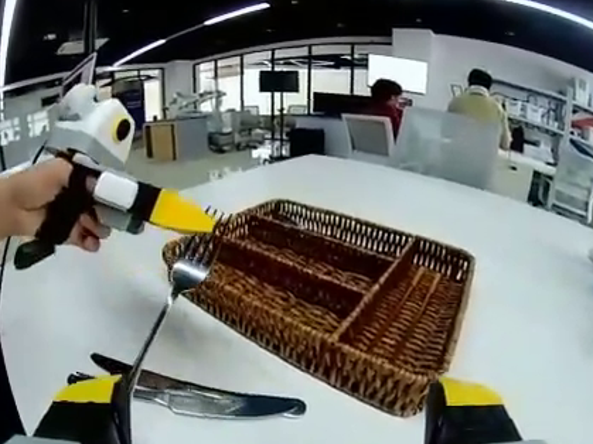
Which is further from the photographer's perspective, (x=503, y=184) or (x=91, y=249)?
(x=503, y=184)

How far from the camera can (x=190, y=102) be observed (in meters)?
5.22

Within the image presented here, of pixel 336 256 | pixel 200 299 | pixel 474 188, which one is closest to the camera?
pixel 200 299

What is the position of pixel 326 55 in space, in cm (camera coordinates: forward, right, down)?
(490.3, 59.2, -308.1)

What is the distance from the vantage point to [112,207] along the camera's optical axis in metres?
0.20

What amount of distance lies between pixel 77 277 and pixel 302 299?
0.35 meters

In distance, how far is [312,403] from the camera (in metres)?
0.22

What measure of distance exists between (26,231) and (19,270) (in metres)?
0.32

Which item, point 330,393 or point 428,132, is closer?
point 330,393

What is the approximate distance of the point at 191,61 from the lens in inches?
213.16

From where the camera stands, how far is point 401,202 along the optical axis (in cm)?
71.0

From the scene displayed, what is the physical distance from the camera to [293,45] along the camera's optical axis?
5.01m

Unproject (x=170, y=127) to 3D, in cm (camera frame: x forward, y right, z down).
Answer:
(446.7, -204.3, -160.0)

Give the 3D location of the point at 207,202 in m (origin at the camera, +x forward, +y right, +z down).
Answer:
(0.660, -0.202, -0.046)

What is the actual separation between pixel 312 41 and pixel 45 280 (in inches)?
227.47

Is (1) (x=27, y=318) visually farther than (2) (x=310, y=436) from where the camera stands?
Yes

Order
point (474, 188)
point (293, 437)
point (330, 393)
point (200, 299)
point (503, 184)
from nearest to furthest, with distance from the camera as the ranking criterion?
1. point (293, 437)
2. point (330, 393)
3. point (200, 299)
4. point (474, 188)
5. point (503, 184)

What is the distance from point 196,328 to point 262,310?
9.4 cm

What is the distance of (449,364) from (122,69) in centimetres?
685.7

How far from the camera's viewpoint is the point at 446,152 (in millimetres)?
1076

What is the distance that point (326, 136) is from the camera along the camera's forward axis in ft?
13.54

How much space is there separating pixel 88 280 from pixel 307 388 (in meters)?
0.35

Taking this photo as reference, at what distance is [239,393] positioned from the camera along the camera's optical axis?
0.731 ft
